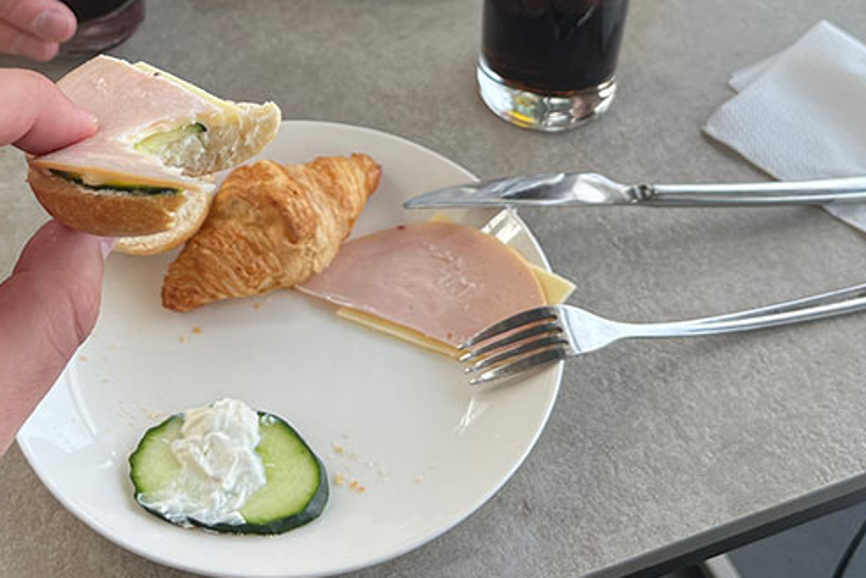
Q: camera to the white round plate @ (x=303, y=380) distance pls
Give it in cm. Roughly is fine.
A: 68 cm
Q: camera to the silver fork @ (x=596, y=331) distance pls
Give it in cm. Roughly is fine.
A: 68 cm
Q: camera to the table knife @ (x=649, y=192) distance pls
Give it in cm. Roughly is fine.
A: 73 cm
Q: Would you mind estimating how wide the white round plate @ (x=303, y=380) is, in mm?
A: 191 mm
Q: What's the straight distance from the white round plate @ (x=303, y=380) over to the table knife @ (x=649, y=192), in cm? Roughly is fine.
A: 16 cm
